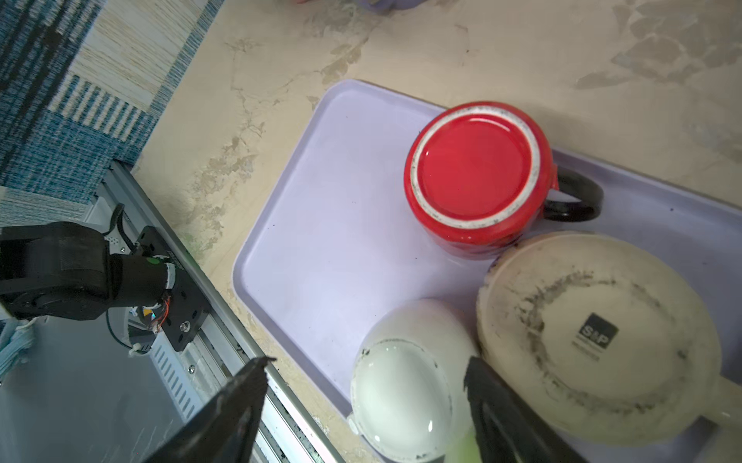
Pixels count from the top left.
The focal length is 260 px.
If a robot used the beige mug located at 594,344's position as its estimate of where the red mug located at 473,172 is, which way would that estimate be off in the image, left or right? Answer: Right
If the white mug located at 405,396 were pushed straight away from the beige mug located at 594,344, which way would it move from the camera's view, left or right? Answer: Left
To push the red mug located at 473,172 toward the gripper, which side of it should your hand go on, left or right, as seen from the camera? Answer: Right
